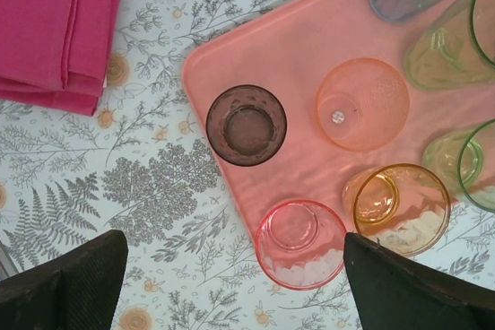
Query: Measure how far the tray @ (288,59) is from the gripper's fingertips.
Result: 29.4 cm.
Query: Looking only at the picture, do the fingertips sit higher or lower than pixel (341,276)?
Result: Higher.
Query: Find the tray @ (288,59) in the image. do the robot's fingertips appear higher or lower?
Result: Lower.
